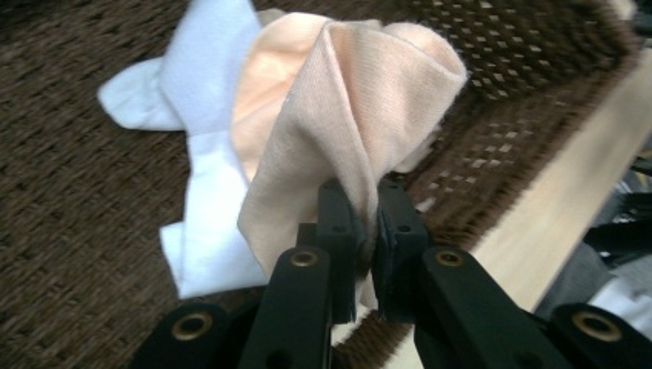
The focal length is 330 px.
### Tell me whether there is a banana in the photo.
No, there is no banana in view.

### Is the point at 622,168 farther from the camera than the crumpled white cloth seen at 203,122?
yes

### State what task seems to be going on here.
A gripper seems to be picking up or placing soft fabric items in a brown woven basket.

### I want to know how far the soft peach-coloured cloth seen at 362,99 is from the camera. In mm, please.
88 mm.

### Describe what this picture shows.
A black gripper holds a piece of peach-coloured fabric above a brown woven surface, with white fabric lying beside it.

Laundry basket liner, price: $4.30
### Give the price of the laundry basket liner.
$4.30

